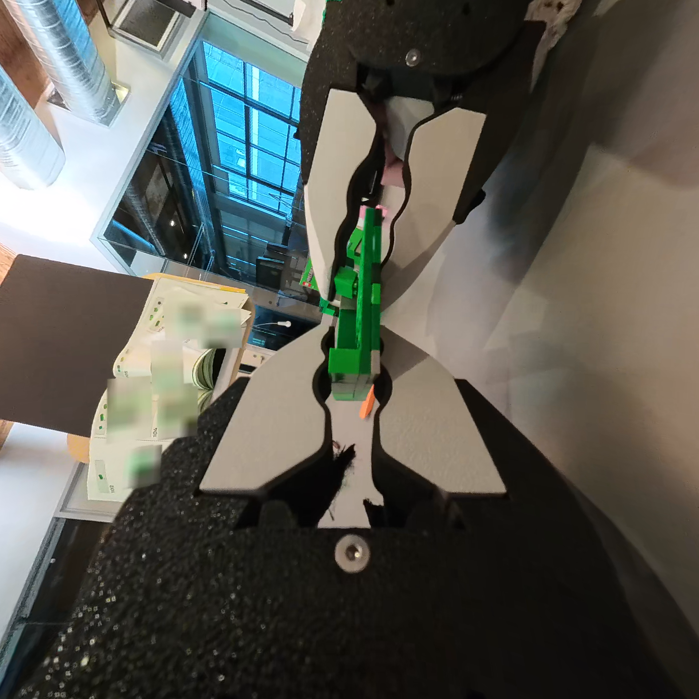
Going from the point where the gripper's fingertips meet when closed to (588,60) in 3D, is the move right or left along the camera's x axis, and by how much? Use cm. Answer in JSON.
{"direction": "right", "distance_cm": 11.1}

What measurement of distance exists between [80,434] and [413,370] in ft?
1.977

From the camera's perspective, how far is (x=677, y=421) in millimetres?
76

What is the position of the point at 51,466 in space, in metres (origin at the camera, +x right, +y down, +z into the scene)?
(-3.070, 1.206, 3.021)

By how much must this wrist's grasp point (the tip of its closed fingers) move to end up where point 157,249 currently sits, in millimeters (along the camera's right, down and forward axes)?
(-2688, -1389, 3961)

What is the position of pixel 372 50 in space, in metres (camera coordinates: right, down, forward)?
(0.009, -0.122, 0.120)

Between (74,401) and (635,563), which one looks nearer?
(635,563)

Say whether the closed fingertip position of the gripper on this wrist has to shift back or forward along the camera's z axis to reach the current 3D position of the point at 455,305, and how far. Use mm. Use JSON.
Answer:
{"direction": "forward", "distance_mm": 43}

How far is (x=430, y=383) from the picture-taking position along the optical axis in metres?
0.093

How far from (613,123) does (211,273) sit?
3.894 m

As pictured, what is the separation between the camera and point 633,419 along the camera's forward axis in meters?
0.085

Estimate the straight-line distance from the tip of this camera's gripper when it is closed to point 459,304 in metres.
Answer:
0.082

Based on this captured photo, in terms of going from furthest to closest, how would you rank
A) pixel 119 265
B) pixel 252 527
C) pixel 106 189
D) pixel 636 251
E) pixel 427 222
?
pixel 119 265, pixel 106 189, pixel 427 222, pixel 636 251, pixel 252 527

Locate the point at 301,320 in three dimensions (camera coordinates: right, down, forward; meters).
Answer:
(-0.681, -0.410, 4.206)

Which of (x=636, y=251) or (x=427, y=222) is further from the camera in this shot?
(x=427, y=222)

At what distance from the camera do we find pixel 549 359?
0.115 meters

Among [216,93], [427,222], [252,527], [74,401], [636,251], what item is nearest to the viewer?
[252,527]

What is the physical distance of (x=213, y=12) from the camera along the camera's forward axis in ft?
10.265

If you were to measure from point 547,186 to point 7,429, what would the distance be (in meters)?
4.655

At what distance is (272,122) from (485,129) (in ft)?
18.100

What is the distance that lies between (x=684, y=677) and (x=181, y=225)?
19.408ft

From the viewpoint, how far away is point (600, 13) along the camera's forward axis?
0.137m

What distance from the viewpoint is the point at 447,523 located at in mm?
63

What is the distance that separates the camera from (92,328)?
51.8cm

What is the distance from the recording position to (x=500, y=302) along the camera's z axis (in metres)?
0.149

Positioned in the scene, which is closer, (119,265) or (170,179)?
(119,265)

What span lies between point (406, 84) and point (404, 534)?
0.167 meters
